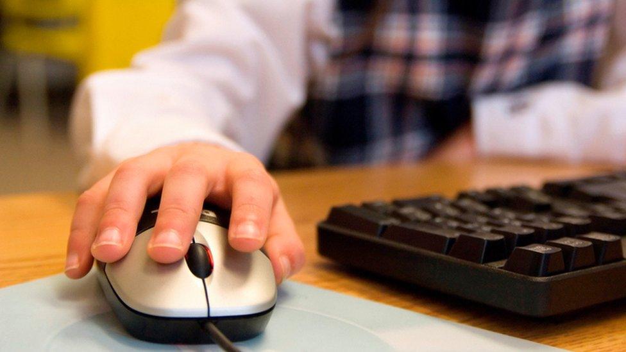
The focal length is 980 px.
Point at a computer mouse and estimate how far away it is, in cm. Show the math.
Position in the image: (191, 286)
Edges: (100, 284), (276, 288)
Span in the image = √((276 - 100)² + (288 - 284)²) = 176 px
Real span ≈ 6.1 cm
Depth = focal length × real span / span in the image = 980 × 6.1 / 176 = 34.0 cm
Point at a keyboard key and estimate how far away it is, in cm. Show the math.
Position in the image: (422, 236)
Edges: (383, 232), (454, 241)
Span in the image = √((454 - 383)² + (241 - 232)²) = 72 px
Real span ≈ 2.8 cm
Depth = focal length × real span / span in the image = 980 × 2.8 / 72 = 38.1 cm
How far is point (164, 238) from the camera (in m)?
0.348
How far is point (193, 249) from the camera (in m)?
0.353
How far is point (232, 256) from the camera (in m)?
0.359
